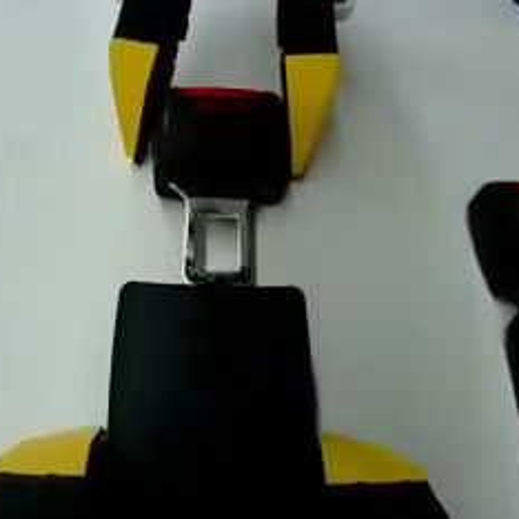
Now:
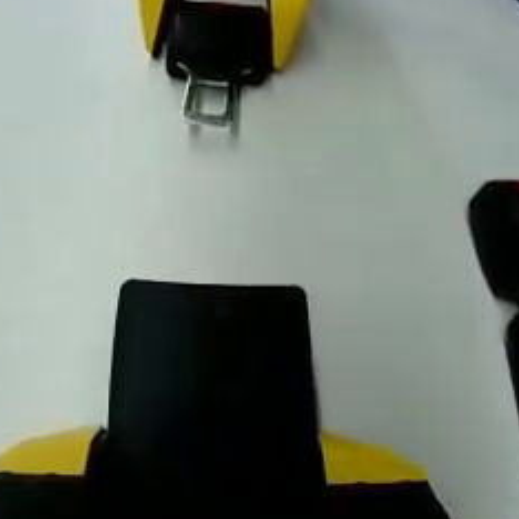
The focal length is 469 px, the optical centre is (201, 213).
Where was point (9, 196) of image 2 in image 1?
[11, 199]
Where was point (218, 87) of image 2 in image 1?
moved
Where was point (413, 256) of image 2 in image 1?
[412, 258]
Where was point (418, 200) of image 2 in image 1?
[417, 203]
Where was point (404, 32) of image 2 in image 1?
[403, 36]
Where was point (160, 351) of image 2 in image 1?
[160, 351]
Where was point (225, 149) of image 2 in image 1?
hidden
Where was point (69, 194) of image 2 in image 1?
[70, 197]
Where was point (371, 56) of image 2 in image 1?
[370, 60]
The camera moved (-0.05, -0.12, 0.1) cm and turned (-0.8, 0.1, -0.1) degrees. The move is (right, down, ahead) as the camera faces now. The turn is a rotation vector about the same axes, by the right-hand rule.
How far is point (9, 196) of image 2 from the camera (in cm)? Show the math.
Match in image 1: (11, 199)
Lens distortion: too large to triangulate
Depth by eye ~ 18.1 cm
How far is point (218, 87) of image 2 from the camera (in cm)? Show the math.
Match in image 1: it moved, so can't triangulate
Depth by eye ~ 22.0 cm
